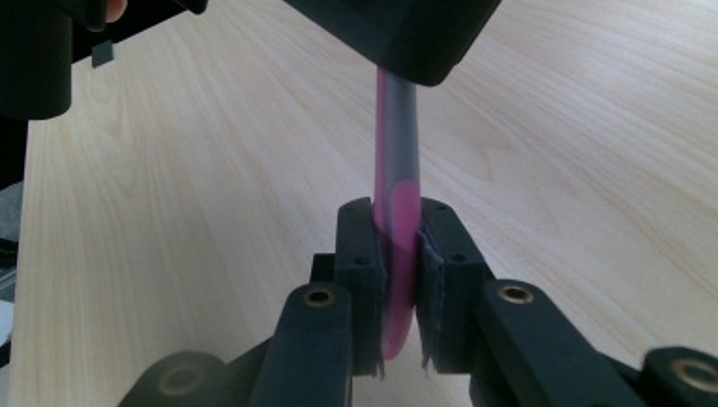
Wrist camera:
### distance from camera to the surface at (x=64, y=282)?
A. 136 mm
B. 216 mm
B. 216 mm

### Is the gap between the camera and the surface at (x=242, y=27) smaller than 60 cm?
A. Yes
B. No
A. Yes

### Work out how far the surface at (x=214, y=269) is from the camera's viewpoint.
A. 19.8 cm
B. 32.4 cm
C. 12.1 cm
A. 19.8 cm

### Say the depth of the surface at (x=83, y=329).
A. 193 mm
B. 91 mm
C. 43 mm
A. 193 mm

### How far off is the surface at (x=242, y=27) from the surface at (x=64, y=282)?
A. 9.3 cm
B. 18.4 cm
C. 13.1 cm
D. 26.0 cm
D. 26.0 cm

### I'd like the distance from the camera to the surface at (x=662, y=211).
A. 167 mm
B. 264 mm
A. 167 mm

